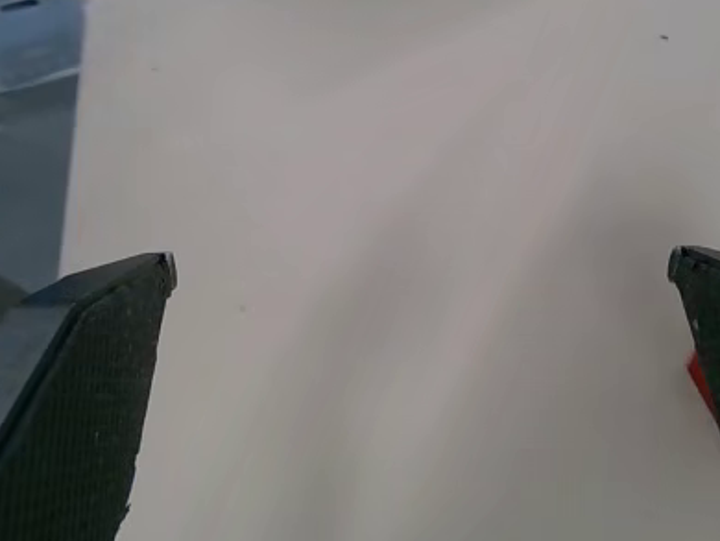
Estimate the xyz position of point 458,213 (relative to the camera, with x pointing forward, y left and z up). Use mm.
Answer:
(216, -29, 17)

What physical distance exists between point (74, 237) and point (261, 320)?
0.065m

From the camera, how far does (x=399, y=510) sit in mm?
164

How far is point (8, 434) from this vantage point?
61mm

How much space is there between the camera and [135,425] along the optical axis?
0.090 m

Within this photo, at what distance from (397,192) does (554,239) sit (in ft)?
0.161

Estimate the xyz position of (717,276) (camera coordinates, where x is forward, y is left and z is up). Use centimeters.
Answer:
(9.1, -4.6, -0.1)

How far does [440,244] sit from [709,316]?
11.8 cm

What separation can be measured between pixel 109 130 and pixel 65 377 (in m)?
0.198

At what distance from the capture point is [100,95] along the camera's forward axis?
263 mm

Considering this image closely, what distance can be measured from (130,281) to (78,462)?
0.082 ft

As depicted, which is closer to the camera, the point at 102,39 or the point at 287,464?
the point at 287,464

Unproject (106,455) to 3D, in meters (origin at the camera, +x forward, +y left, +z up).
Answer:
(0.079, 0.027, -0.019)

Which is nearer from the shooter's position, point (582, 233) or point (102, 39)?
point (582, 233)

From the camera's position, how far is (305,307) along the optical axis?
19.8cm

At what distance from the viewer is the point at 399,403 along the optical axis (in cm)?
18.0

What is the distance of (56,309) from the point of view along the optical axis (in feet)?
0.250

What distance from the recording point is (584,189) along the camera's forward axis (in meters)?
0.221

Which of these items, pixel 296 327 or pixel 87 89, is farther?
pixel 87 89

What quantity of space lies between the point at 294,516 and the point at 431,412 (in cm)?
3.9

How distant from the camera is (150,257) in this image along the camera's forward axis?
10.0cm
